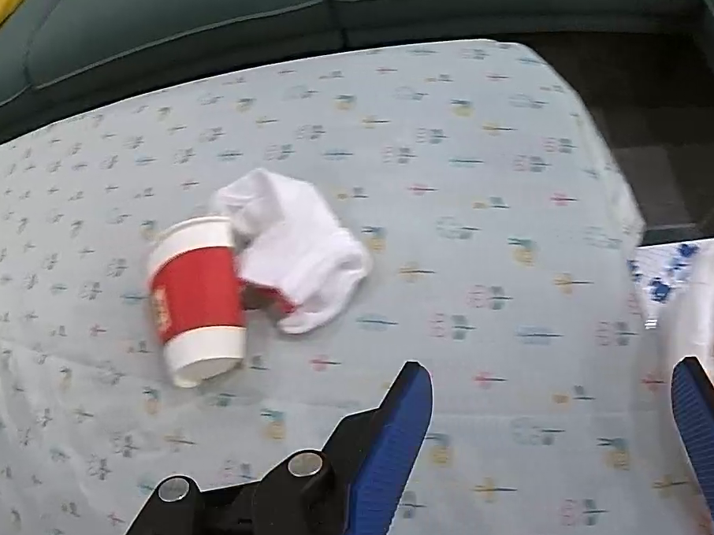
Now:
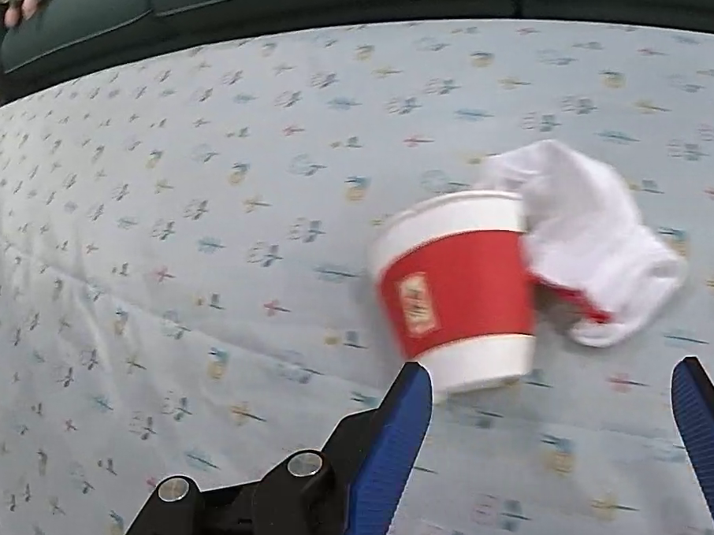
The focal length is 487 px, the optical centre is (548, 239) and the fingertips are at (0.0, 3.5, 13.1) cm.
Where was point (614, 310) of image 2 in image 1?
[302, 301]
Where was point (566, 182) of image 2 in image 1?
[270, 201]
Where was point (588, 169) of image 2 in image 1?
[279, 187]
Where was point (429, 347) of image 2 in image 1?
[167, 341]
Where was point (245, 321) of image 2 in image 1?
[80, 343]
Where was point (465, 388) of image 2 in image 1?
[203, 375]
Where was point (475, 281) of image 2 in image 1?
[195, 288]
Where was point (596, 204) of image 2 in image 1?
[282, 215]
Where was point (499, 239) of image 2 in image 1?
[213, 254]
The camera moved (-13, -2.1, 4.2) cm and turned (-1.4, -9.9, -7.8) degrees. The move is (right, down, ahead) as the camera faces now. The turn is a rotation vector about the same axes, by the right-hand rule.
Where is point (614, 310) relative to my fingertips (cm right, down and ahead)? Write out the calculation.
In image 1: (302, 301)
Lens distortion: too large to triangulate
Estimated depth ≈ 23.3 cm
Right of the camera = (x - centre x) × depth / focal length = (614 - 548) × 23.3 / 487 = 3.2 cm
Down from the camera = (y - centre y) × depth / focal length = (310 - 239) × 23.3 / 487 = 3.4 cm
Offset = (right, down, depth) - fingertips = (3.2, 3.4, 23.3) - (0.0, 3.5, 13.1) = (3.2, -0.1, 10.2) cm
Between the fingers? no
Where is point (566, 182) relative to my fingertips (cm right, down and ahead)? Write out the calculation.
In image 1: (270, 201)
Lens distortion: too large to triangulate
Estimated depth ≈ 24.9 cm
Right of the camera = (x - centre x) × depth / focal length = (566 - 548) × 24.9 / 487 = 0.9 cm
Down from the camera = (y - centre y) × depth / focal length = (182 - 239) × 24.9 / 487 = -2.9 cm
Offset = (right, down, depth) - fingertips = (0.9, -2.9, 24.9) - (0.0, 3.5, 13.1) = (0.9, -6.4, 11.8) cm
Between the fingers? no
